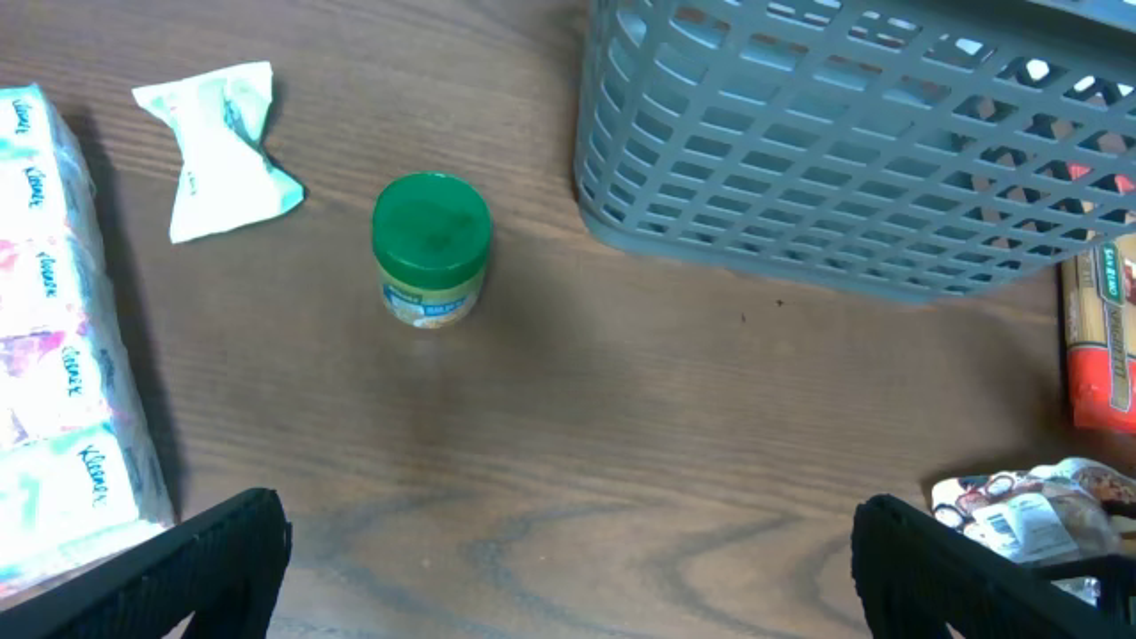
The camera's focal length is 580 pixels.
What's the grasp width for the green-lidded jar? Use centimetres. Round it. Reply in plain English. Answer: The span of the green-lidded jar from edge to edge is 6 centimeters.
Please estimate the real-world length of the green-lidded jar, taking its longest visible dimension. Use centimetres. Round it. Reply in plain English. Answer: In the real world, the longest dimension of the green-lidded jar is about 10 centimeters.
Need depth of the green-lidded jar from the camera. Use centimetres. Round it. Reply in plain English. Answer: Measured from the camera, the green-lidded jar is 32 centimeters away.
